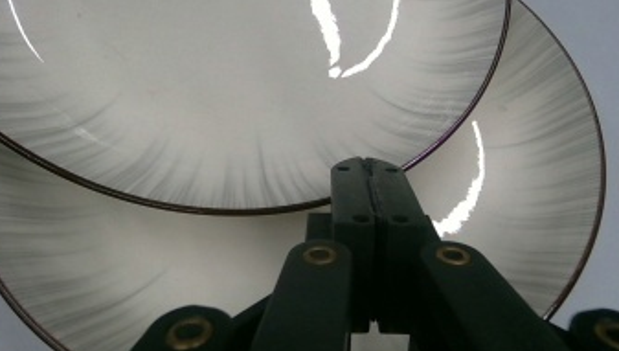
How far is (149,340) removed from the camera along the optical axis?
5.4 centimetres

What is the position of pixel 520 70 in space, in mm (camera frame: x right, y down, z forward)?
(74, -37, 136)

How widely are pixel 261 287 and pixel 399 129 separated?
74 mm

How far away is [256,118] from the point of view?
0.156 m

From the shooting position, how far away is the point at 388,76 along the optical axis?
0.527ft

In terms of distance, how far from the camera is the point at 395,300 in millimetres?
75

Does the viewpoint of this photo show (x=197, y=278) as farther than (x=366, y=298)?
Yes

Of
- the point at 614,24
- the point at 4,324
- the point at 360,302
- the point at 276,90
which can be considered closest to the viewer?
the point at 360,302

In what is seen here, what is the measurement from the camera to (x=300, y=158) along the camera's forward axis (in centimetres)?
14.8

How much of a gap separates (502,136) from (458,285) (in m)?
0.099

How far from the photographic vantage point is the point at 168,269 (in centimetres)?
11.3

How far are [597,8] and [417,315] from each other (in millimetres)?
228

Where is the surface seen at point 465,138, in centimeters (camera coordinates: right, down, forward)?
(5.8, -1.3, 14.4)

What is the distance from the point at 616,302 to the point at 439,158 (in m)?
0.076

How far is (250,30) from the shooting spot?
0.169 metres

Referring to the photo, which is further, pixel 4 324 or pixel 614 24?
pixel 614 24

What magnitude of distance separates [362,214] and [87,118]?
0.329ft

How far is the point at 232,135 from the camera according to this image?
0.152 meters

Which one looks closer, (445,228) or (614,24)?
(445,228)

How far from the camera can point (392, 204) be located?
80mm

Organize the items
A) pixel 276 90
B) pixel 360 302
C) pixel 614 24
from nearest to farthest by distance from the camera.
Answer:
pixel 360 302
pixel 276 90
pixel 614 24

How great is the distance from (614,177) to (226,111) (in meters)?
0.157

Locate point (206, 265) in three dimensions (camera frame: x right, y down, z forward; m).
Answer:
(-0.032, 0.028, 0.126)
